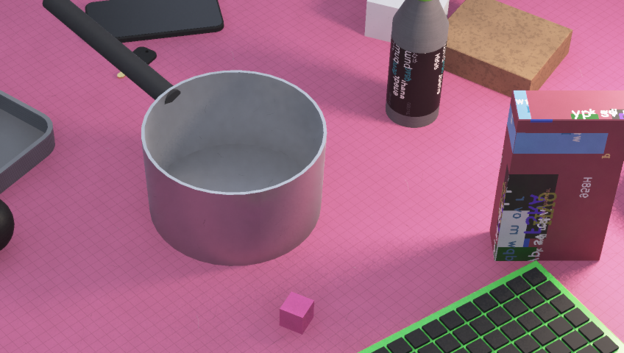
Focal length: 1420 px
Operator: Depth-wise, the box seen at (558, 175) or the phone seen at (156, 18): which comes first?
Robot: the box
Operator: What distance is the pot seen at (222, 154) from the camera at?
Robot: 1.41 m
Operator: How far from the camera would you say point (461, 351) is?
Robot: 1.22 m
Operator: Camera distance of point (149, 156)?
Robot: 1.27 m
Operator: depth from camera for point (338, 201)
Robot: 1.37 m
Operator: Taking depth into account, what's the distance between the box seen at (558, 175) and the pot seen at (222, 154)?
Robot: 0.35 m
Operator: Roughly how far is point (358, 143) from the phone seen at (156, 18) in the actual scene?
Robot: 0.29 m
